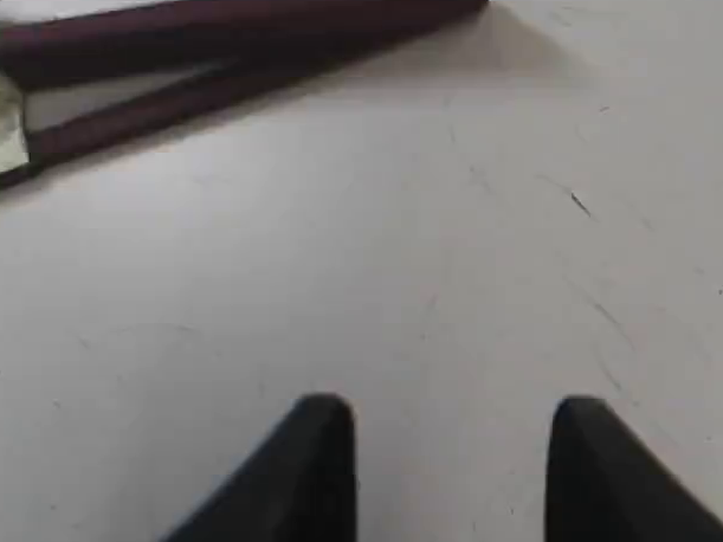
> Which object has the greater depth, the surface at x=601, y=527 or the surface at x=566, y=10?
The surface at x=566, y=10.
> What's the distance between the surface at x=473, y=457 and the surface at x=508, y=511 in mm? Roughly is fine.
16 millimeters.
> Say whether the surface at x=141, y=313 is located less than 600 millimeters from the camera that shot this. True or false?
True.
